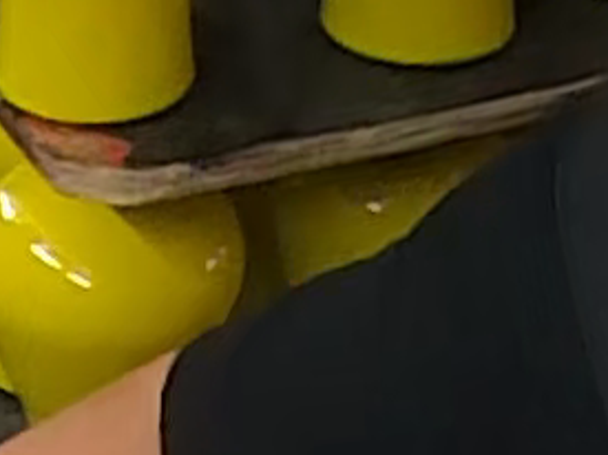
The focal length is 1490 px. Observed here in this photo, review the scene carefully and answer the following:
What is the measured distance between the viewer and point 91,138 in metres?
0.468

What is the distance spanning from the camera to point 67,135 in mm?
465

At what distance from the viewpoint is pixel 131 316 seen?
552 millimetres

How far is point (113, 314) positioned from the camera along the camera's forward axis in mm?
548

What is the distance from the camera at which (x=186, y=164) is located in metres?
0.463

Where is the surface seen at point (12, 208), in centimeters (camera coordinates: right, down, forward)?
(-11.4, -0.8, 57.8)

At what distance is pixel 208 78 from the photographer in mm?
505

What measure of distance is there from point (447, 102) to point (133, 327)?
0.473 feet

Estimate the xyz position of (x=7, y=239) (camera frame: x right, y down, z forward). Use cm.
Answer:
(-11.3, 0.5, 56.4)

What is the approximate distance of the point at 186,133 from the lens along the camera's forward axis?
484 mm

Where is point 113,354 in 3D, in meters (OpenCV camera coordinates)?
(-0.071, 0.047, 0.554)

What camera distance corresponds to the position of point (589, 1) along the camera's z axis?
0.576 m

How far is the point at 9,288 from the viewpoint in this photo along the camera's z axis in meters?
0.546
